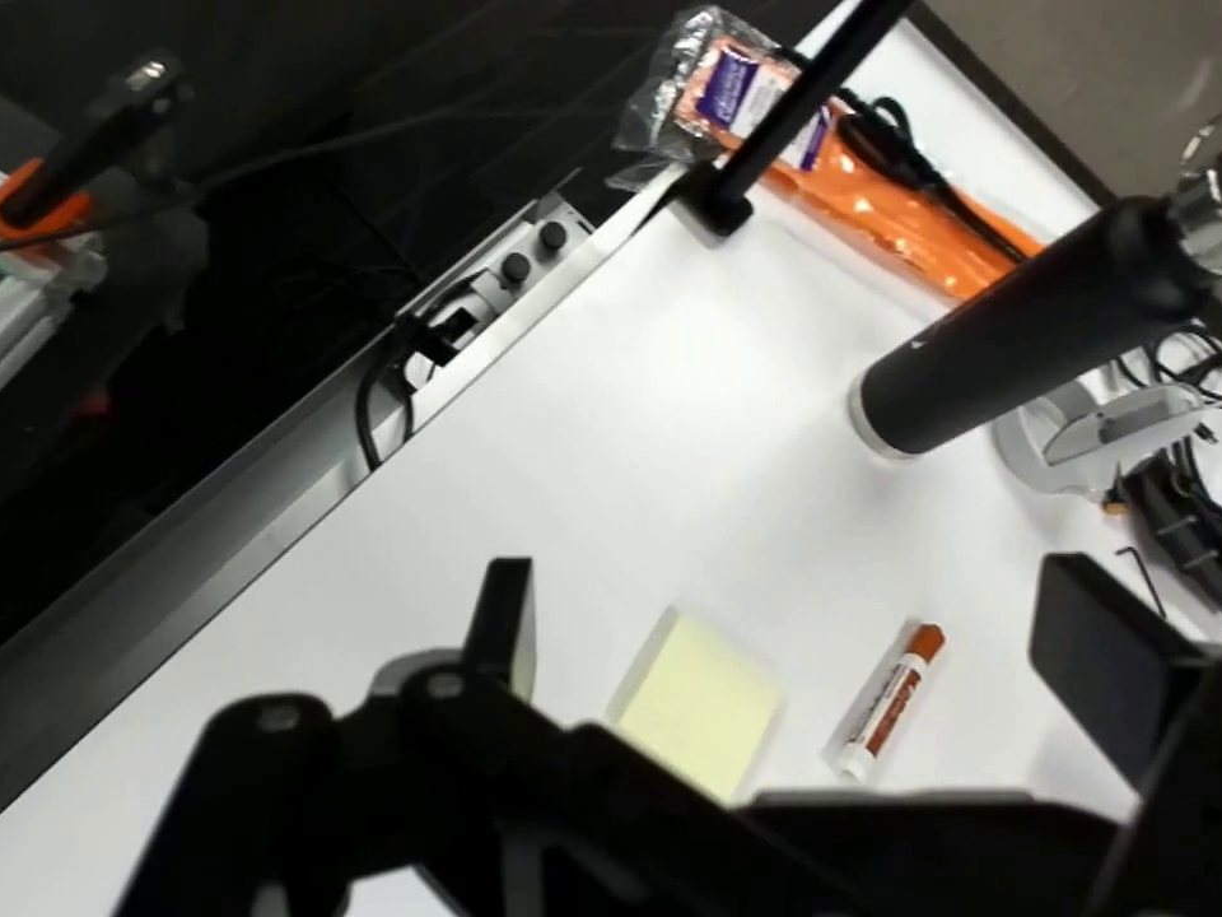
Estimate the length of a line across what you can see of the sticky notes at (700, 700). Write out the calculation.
Actual size: about 8.9 cm
Endpoints: (635, 659), (769, 744)
Apparent size = sqrt((769 - 635)^2 + (744 - 659)^2) = 159 px
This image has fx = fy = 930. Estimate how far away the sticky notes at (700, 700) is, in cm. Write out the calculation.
Depth = focal length * actual size / apparent size = 930 * 8.9 / 159 = 52.1 cm
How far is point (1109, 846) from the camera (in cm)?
8.9
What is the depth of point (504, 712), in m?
0.110
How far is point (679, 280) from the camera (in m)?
0.607
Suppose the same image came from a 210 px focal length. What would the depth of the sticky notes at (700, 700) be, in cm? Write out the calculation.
Depth = focal length * actual size / apparent size = 210 * 8.9 / 159 = 11.8 cm
